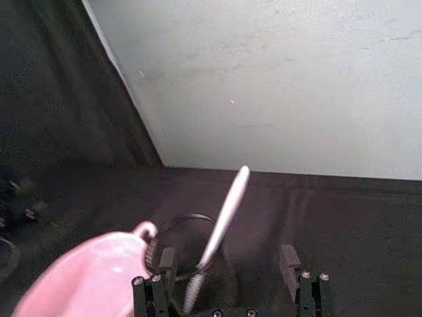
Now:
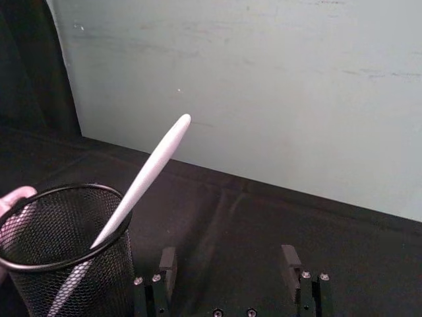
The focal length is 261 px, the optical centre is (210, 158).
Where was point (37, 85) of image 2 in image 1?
[120, 129]
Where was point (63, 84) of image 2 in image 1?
[138, 122]
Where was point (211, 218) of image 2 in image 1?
[285, 219]
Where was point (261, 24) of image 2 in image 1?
[293, 22]
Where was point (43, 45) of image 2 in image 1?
[117, 97]
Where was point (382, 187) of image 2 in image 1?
out of view
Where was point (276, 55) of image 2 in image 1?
[316, 45]
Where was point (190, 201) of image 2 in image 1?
[265, 206]
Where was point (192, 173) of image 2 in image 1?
[261, 180]
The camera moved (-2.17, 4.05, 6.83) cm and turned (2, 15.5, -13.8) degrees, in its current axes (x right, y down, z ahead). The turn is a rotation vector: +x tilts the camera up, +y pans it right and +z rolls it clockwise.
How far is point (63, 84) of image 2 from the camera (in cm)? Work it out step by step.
Same point in image 1: (138, 122)
Lens distortion: small
Corrected for the turn = (138, 122) rotated by (-2, -15.5, 13.8) degrees = (67, 101)
Parallax in y = 101 - 84 = 17 px
Pixels from centre = 101 - 158 = -57 px
Depth = (focal length * move down - pixels from centre * move ahead) / parallax = (261 * 4.05 - (-57) * 6.83) / 17 = (1057.05 - (-389.31)) / 17 = 1446.36 / 17 = 85.1 cm
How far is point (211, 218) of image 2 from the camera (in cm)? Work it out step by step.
Same point in image 1: (285, 219)
Lens distortion: small
Corrected for the turn = (285, 219) rotated by (-2, -15.5, 13.8) degrees = (196, 234)
Parallax in y = 234 - 218 = 16 px
Pixels from centre = 234 - 158 = 76 px
Depth = (focal length * move down - pixels from centre * move ahead) / parallax = (261 * 4.05 - 76 * 6.83) / 16 = (1057.05 - 519.08) / 16 = 537.97 / 16 = 33.6 cm
